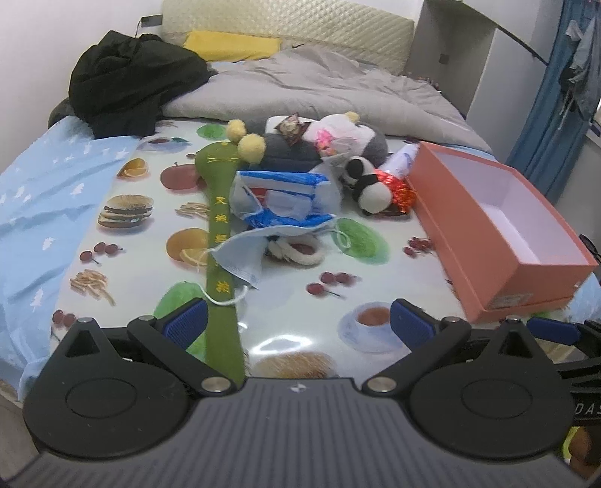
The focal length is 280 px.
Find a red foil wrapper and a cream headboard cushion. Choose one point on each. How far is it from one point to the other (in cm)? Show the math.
Red foil wrapper: at (403, 195), depth ≈ 51.2 cm
Cream headboard cushion: at (370, 34), depth ≈ 163.3 cm
Difference in the image plane ≈ 143.9 cm
Depth difference = 163.3 − 51.2 = 112.1 cm
Straight-line distance = √(difference in the image plane² + depth difference²) = √(143.9² + 112.1²) = 182.4 cm
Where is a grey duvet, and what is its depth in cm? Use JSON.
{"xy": [311, 82], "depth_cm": 89.7}
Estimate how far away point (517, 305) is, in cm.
32.0
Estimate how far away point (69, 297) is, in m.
0.263
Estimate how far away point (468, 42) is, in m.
1.518
